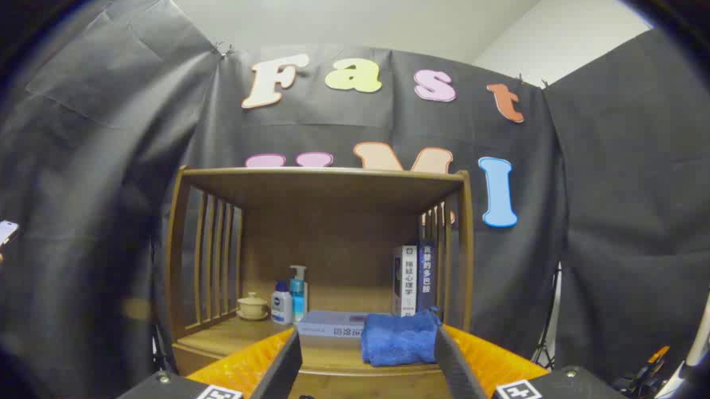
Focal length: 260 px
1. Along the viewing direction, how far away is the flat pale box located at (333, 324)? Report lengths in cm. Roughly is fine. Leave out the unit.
53
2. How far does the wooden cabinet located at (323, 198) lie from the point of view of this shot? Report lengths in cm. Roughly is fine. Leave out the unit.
63
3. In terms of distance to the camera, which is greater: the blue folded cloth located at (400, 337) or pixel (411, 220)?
pixel (411, 220)
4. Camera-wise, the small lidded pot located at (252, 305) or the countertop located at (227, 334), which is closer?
countertop
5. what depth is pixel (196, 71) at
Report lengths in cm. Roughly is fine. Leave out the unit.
91
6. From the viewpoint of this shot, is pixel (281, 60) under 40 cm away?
no
